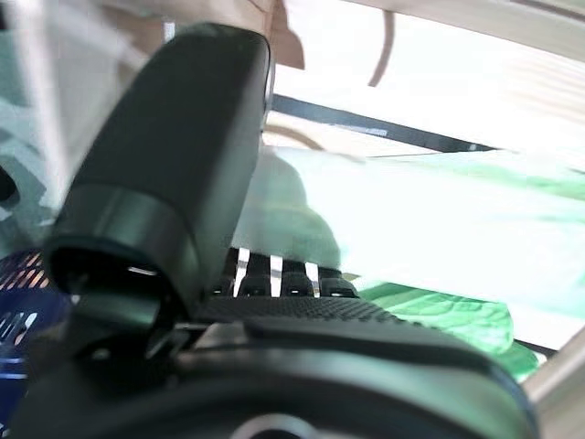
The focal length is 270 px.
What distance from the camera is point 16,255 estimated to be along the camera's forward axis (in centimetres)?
45.4
